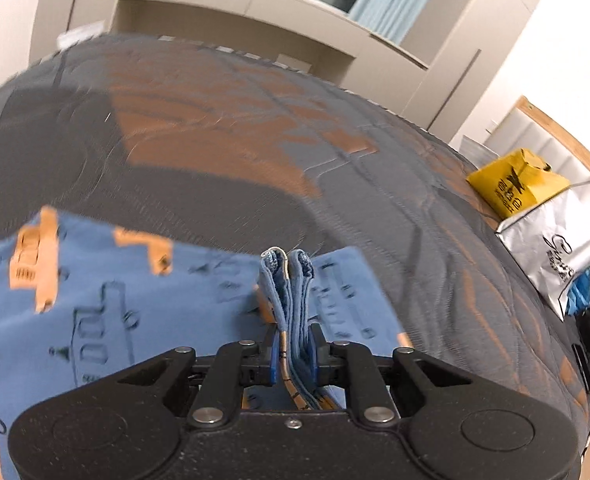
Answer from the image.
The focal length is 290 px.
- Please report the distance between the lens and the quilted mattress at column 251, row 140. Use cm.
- 42.6 cm
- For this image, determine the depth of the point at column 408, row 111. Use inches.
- 68.3 in
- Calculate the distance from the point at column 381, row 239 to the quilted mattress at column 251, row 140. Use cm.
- 24.2 cm
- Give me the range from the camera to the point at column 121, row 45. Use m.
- 0.606 m
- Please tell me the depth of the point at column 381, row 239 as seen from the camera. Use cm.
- 37.6 cm
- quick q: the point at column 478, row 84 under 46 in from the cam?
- nope
